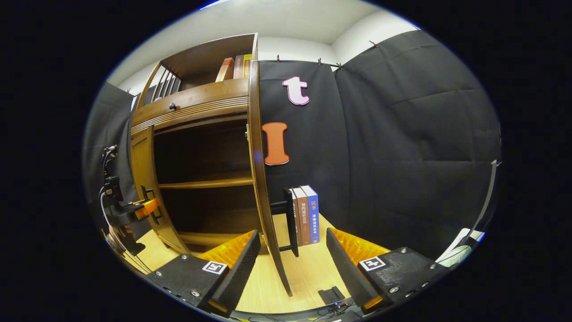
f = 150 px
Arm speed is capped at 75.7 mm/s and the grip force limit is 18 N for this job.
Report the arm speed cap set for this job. 75.7 mm/s
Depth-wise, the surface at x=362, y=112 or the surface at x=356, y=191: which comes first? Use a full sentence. Of the surface at x=362, y=112 and the surface at x=356, y=191, the camera is closer to the surface at x=362, y=112.
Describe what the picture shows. A fisheye view shows a brown wooden cabinet with its doors open, some upright books, and two letter decorations on black cloth, with gripper fingers in the foreground.
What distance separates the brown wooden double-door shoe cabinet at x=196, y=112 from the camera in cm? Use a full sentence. Relative to the camera, the brown wooden double-door shoe cabinet at x=196, y=112 sits at a depth of 38cm.
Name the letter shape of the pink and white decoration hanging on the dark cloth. It is shaped like a lowercase letter t.
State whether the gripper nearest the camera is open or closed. The gripper is open.
